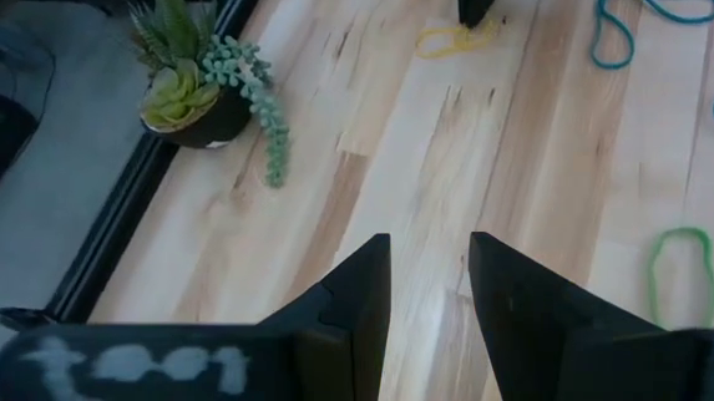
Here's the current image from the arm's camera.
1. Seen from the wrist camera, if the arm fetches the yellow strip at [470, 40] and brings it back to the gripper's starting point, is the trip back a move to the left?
yes
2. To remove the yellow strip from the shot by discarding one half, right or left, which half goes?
right
